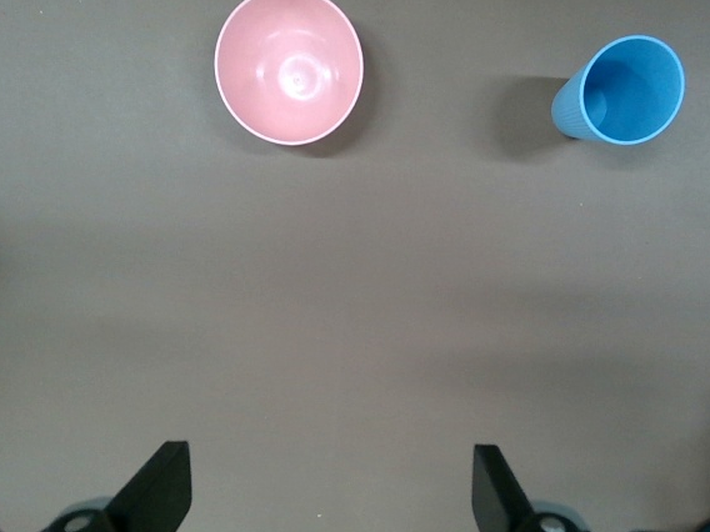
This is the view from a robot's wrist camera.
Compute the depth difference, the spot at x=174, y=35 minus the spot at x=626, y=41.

My estimate is 11.8 centimetres.

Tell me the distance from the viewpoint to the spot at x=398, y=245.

It's roughly 51.9 centimetres from the lens.

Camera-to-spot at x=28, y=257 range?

Depth: 54.4 centimetres.

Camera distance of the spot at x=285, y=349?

I'd say 54.7 centimetres.

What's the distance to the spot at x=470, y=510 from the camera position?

It's roughly 57.2 centimetres from the lens.

